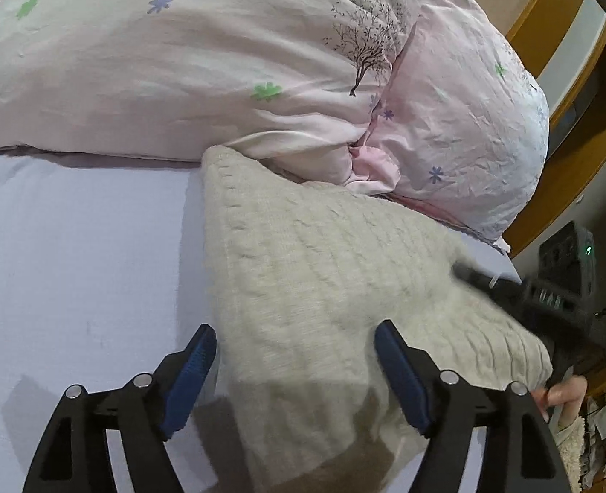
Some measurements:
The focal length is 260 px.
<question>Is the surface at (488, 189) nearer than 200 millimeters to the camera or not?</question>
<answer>No</answer>
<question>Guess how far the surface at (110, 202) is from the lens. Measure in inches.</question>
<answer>6.1 inches</answer>
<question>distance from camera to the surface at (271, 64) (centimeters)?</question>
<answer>17.3 centimeters</answer>
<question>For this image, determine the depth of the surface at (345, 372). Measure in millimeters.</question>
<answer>99 millimeters</answer>
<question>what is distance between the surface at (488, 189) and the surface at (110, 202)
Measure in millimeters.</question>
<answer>481 millimeters</answer>
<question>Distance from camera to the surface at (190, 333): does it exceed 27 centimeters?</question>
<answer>No</answer>
